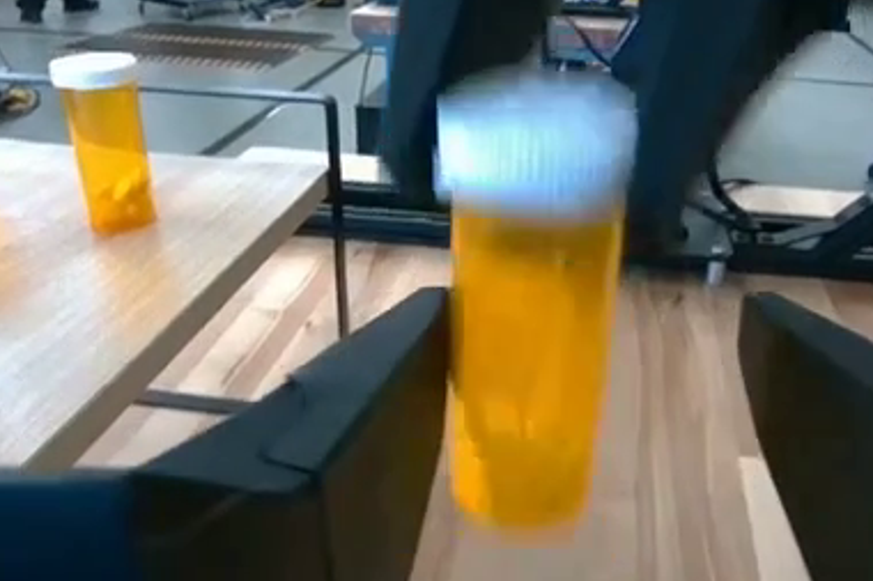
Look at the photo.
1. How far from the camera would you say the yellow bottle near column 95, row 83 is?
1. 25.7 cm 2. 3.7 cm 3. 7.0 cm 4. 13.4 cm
1
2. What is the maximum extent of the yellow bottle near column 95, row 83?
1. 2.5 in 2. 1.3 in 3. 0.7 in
1
